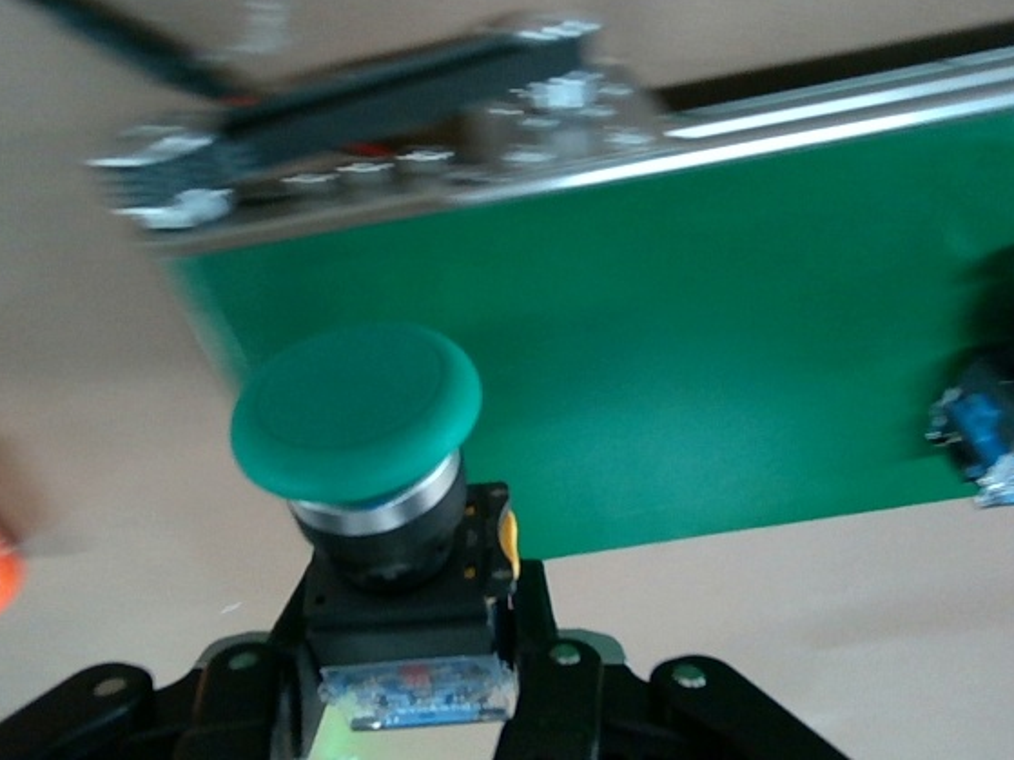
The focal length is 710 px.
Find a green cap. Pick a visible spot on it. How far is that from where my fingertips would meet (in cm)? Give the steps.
Where the fingertips would meet: at (425, 598), depth ~ 16.4 cm
Green cap: at (352, 414), depth ~ 11.3 cm
Forward = object depth - fingertip depth = 11.3 - 16.4 = -5.1 cm
Right of the fingertips ~ -0.9 cm
Down from the fingertips ~ -4.9 cm
Total distance = sqrt(forward**2 + right**2 + down**2) = sqrt((-5.1)**2 + (-0.9)**2 + (-4.9)**2) = 7.1 cm
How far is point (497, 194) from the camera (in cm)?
16.9
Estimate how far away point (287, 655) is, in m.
0.120
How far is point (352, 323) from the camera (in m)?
0.190
